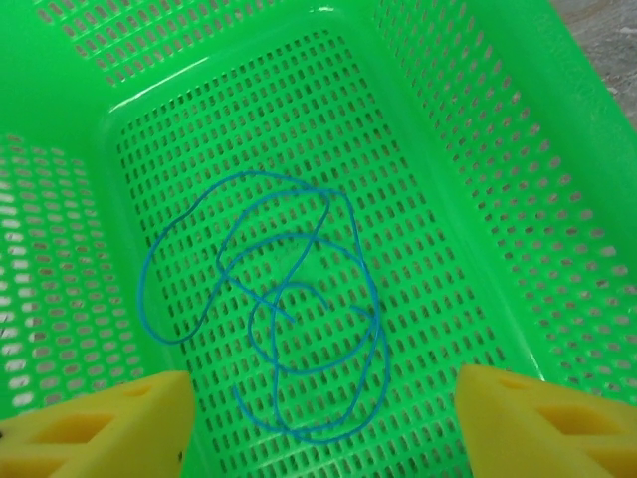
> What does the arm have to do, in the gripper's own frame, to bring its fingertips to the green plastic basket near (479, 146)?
76 mm right; 33 mm up; 117 mm forward
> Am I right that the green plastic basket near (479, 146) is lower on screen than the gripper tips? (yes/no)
No
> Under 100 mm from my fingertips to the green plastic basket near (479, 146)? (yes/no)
No
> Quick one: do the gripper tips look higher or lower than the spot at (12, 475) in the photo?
Higher
